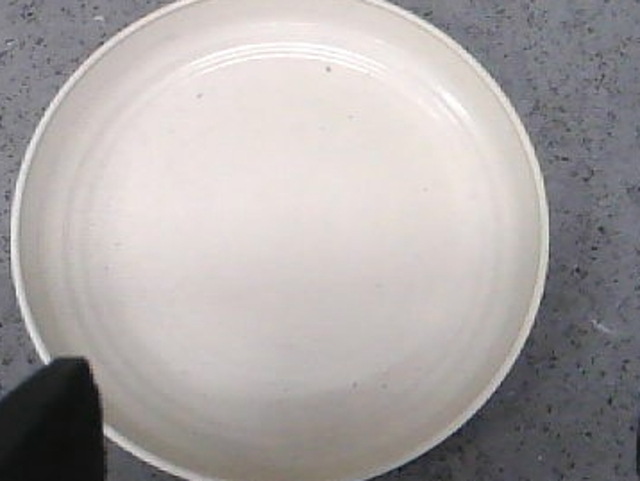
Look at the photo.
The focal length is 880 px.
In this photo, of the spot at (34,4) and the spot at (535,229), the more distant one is the spot at (34,4).
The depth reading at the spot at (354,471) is 30.6 cm.
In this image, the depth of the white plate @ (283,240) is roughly 35.0 cm.
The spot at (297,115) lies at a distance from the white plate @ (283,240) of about 5.4 cm.
